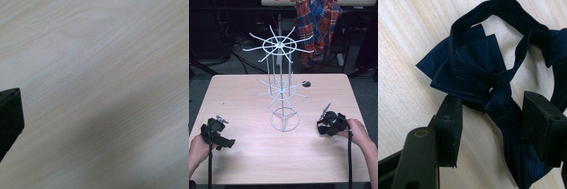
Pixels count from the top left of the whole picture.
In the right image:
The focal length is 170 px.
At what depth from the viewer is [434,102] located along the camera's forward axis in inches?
4.57

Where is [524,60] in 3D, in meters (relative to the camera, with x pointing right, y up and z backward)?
(0.038, 0.025, -0.122)

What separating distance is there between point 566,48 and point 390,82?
0.105m

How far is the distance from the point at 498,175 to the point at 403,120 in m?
0.082

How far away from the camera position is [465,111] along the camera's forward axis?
108 mm

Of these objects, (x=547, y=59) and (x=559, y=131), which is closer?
(x=559, y=131)

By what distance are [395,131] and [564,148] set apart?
0.100 m

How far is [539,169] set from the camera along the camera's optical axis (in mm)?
106

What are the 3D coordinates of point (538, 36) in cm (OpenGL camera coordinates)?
(3.8, 3.3, -9.6)

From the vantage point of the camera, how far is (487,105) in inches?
3.76

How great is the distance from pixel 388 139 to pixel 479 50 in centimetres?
8.3

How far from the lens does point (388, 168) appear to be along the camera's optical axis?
63 mm

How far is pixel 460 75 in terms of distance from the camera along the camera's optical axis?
0.093 m

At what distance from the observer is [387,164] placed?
6.3cm

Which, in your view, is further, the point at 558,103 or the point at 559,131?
the point at 558,103

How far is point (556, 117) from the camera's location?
0.070 m

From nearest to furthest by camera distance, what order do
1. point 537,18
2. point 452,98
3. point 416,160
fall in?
point 416,160 → point 452,98 → point 537,18
